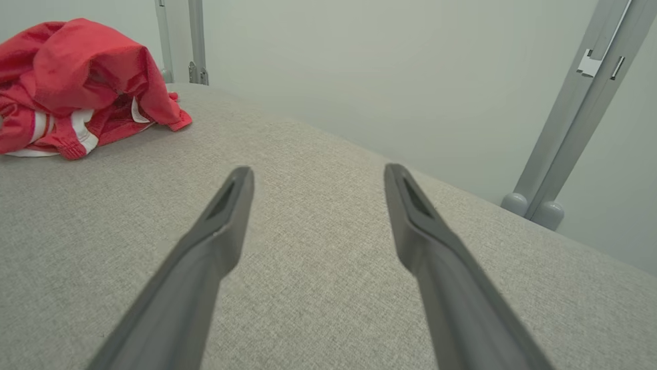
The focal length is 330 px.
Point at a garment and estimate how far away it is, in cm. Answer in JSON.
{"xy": [53, 83], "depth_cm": 29.4}
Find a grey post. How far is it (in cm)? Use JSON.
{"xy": [601, 63], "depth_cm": 45.1}
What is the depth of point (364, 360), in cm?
17.7
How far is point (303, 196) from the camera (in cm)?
30.0
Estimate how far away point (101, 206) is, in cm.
27.2
